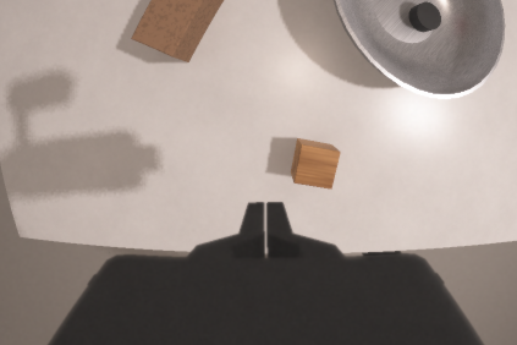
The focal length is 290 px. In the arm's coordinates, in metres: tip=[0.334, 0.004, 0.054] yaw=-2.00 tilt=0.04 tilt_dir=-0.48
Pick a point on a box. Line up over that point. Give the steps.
Box: pixel (181, 10)
Where the gripper would land: (265, 155)
Gap right in the picture ≈ -0.058 m
Gap up in the picture ≈ 0.119 m
Picture right, in the arm's axes = (cos(yaw), sin(yaw)) = (cos(-2.00), sin(-2.00)) = (-0.416, -0.909)
Picture up, in the arm's axes = (-sin(yaw), cos(yaw)) = (0.909, -0.416)
Move = gap right * picture right + gap up * picture up = -0.058 * (-0.416, -0.909) + 0.119 * (0.909, -0.416) = (0.132, 0.003) m
Goal = tip + move = (0.334, 0.004) + (0.132, 0.003) = (0.466, 0.007) m
Length of the move = sqrt(0.132^2 + 0.003^2) = 0.132 m
Lined up before the move (within 0.02 m)? 0.132 >= 0.02, so no
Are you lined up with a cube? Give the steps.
Cube: pixel (314, 163)
Where the gripper would land: (265, 155)
Gap right in the picture ≈ 0.039 m
Gap up in the picture ≈ 0.000 m
Picture right, in the arm's axes = (cos(yaw), sin(yaw)) = (cos(-2.00), sin(-2.00)) = (-0.416, -0.909)
Picture up, in the arm's axes = (-sin(yaw), cos(yaw)) = (0.909, -0.416)
Move = gap right * picture right + gap up * picture up = 0.039 * (-0.416, -0.909) + 0.000 * (0.909, -0.416) = (-0.016, -0.035) m
Goal = tip + move = (0.334, 0.004) + (-0.016, -0.035) = (0.318, -0.031) m
Length of the move = sqrt((-0.016)^2 + (-0.035)^2) = 0.038 m
Lined up (within 0.02 m)? 0.038 >= 0.02, so no
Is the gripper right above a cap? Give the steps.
Cap: pixel (424, 17)
Where the gripper would land: (265, 155)
Gap right in the picture ≈ 0.140 m
Gap up in the picture ≈ 0.132 m
Picture right, in the arm's axes = (cos(yaw), sin(yaw)) = (cos(-2.00), sin(-2.00)) = (-0.416, -0.909)
Picture up, in the arm's axes = (-sin(yaw), cos(yaw)) = (0.909, -0.416)
Move = gap right * picture right + gap up * picture up = 0.140 * (-0.416, -0.909) + 0.132 * (0.909, -0.416) = (0.062, -0.182) m
Goal = tip + move = (0.334, 0.004) + (0.062, -0.182) = (0.396, -0.178) m
Length of the move = sqrt(0.062^2 + (-0.182)^2) = 0.192 m
Lined up (within 0.02 m)? 0.192 >= 0.02, so no
